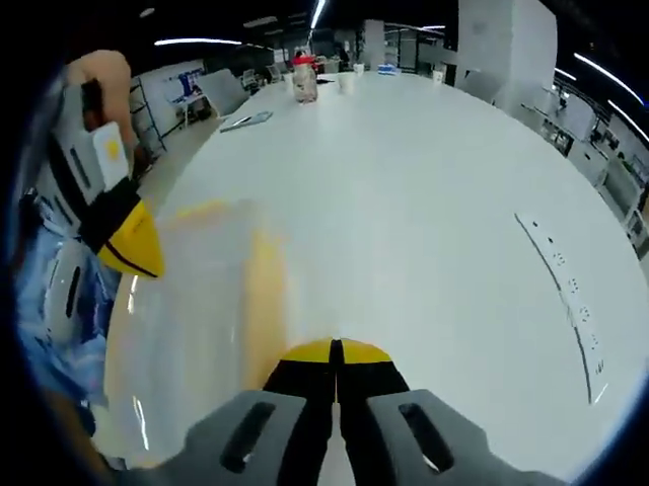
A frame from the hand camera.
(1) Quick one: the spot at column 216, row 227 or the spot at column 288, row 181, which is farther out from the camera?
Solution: The spot at column 288, row 181
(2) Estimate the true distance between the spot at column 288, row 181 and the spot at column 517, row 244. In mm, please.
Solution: 292 mm
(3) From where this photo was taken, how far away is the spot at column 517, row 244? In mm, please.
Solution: 176 mm
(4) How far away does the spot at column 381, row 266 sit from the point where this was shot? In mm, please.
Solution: 178 mm
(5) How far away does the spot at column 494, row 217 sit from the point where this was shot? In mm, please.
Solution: 203 mm
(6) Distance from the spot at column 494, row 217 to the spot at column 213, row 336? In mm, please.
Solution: 317 mm
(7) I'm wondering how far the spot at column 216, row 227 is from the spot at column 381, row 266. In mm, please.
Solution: 173 mm
